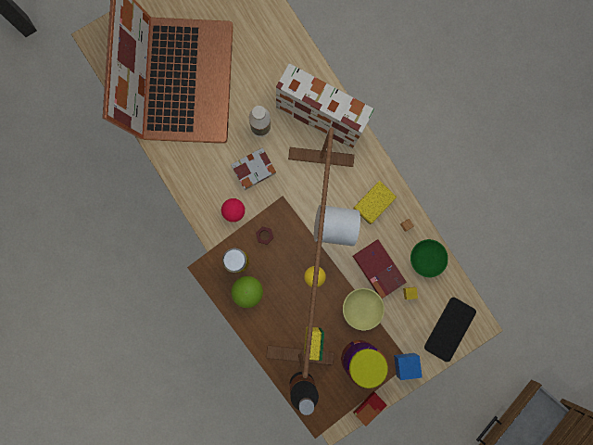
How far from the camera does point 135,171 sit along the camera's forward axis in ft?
7.413

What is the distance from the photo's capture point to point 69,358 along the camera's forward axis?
7.185 ft

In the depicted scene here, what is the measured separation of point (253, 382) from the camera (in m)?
2.204

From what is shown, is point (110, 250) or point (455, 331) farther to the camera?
point (110, 250)

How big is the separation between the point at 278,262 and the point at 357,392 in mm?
360

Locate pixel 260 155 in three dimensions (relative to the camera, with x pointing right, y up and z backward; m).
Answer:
(-0.086, 0.162, -1.382)

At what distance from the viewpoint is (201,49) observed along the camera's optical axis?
141.3 centimetres

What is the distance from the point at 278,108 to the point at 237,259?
1.327 ft

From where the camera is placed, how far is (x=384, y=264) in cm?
136.9

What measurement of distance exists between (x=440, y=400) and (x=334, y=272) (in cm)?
111.2

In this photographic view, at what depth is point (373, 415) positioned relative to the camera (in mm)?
1338

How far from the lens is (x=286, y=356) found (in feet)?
4.442

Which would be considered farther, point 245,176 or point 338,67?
point 338,67

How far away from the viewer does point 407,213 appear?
1.406 meters

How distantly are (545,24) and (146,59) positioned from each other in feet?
5.717

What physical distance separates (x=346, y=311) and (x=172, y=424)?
114.8 centimetres

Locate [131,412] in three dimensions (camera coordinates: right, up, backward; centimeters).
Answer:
(-62.8, -72.0, -218.0)

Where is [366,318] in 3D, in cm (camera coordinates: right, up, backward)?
(16.8, -23.0, -137.5)

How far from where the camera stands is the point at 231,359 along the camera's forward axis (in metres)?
2.208

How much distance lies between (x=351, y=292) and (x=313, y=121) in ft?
1.360

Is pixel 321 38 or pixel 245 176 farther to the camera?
pixel 321 38
